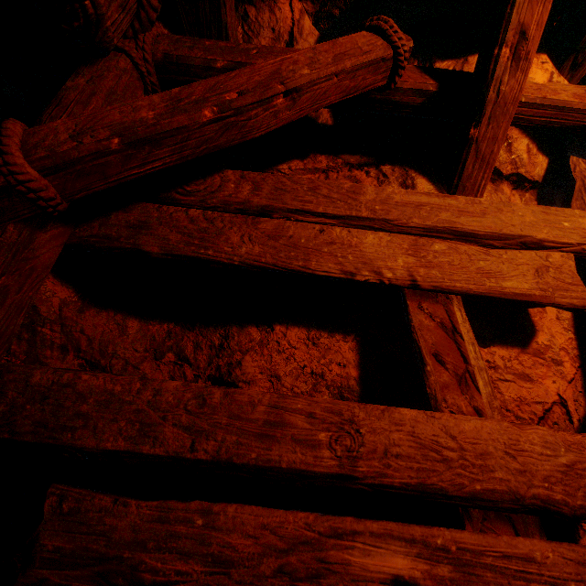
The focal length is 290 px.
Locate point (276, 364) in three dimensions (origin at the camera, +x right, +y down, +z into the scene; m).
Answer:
(-0.08, 0.32, 1.31)

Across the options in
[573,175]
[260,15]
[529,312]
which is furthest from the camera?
[573,175]

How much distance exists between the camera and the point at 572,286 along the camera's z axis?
46.8 inches

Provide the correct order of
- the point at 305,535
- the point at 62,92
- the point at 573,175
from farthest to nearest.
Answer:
1. the point at 573,175
2. the point at 62,92
3. the point at 305,535

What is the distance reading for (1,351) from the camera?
92 cm

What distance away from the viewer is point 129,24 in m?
1.35

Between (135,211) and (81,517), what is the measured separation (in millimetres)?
1040

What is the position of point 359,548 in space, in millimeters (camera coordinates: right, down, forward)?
(178, 688, 788)

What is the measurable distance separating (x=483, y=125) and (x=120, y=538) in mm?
2045

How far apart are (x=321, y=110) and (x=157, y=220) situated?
138cm

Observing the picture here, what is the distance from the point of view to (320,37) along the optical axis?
185 cm

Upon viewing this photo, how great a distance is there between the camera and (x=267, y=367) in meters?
1.31

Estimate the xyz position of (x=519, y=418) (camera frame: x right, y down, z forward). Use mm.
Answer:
(971, 539, 1255)

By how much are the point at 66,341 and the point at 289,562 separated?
3.98 feet

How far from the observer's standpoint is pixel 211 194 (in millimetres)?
1288

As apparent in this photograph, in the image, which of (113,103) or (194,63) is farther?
(194,63)

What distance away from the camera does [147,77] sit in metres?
1.48

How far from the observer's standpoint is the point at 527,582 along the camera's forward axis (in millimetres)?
777

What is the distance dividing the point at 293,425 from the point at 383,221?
35.9 inches

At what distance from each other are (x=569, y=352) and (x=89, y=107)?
92.4 inches

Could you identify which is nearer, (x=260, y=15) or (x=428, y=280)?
(x=428, y=280)

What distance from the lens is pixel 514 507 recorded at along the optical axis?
33.7 inches
